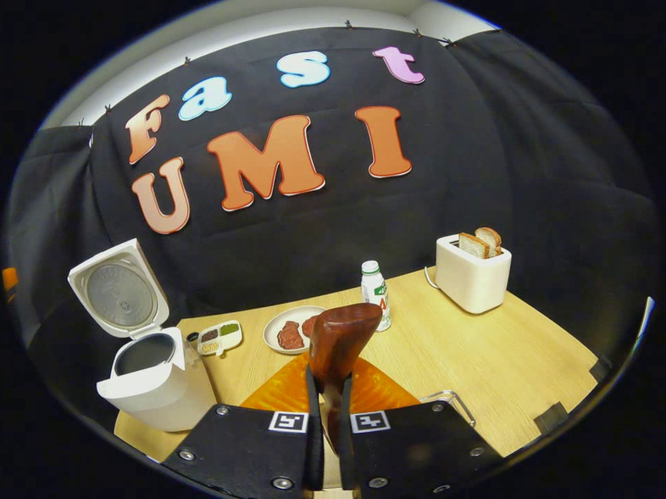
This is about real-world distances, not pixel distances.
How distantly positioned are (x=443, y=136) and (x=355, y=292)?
2.446 feet

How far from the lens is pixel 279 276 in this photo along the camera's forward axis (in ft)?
2.664

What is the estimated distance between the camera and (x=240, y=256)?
0.774 m

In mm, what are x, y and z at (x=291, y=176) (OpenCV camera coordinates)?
(-138, -275, 688)

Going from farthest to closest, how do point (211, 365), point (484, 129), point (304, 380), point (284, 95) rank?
1. point (484, 129)
2. point (284, 95)
3. point (211, 365)
4. point (304, 380)

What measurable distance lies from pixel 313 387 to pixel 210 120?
89.5 centimetres

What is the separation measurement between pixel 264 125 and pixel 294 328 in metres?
0.737

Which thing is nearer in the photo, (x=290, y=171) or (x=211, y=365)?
(x=211, y=365)

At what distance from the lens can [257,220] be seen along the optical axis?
2.399 ft

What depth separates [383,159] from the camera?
693mm

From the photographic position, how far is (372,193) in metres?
0.732

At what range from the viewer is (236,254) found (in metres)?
0.768

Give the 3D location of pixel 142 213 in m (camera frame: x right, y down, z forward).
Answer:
(-0.812, -0.181, 0.672)

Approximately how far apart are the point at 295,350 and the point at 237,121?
82.6 centimetres

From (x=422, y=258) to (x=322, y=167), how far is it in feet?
1.785

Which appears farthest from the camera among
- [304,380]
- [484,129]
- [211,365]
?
[484,129]

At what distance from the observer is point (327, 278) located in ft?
2.724

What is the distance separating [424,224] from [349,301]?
0.435 metres

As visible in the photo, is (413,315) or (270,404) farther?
(413,315)

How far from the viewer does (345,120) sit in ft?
2.082

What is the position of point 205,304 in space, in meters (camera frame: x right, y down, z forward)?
(-0.570, 0.278, 0.845)

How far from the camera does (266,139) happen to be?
2.079ft

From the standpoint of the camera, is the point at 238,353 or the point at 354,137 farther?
the point at 354,137
